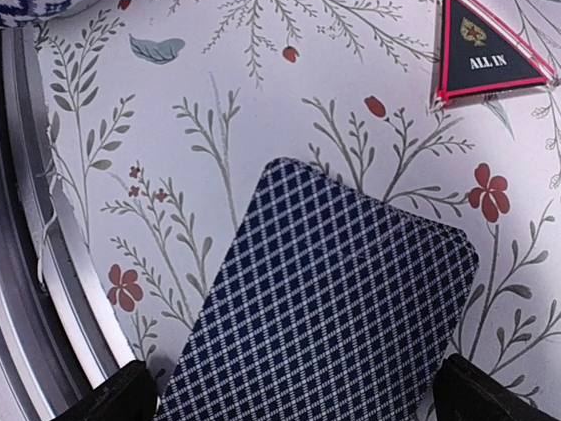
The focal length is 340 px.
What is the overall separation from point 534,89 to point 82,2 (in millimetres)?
211

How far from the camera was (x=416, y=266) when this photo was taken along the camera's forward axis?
0.089m

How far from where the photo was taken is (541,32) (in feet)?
0.378

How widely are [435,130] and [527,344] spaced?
85 mm

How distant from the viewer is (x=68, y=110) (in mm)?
117

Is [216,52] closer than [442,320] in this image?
No

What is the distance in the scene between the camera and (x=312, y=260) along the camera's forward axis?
0.298 feet

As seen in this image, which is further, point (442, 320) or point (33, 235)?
point (33, 235)

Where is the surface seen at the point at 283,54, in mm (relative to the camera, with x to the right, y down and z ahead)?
(1, -57, 116)

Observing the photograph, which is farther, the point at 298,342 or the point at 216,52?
the point at 216,52

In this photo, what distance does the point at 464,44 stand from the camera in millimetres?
109

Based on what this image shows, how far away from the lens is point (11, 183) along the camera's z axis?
130mm

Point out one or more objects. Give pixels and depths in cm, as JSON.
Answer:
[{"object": "metal table rail", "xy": [9, 270], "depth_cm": 11.0}]

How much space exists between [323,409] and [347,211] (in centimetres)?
5.6

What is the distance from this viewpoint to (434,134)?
4.25 inches

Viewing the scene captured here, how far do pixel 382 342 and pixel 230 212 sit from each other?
6.0cm

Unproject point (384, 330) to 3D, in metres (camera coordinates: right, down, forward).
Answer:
(0.028, 0.033, 0.086)

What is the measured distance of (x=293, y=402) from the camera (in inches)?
3.27
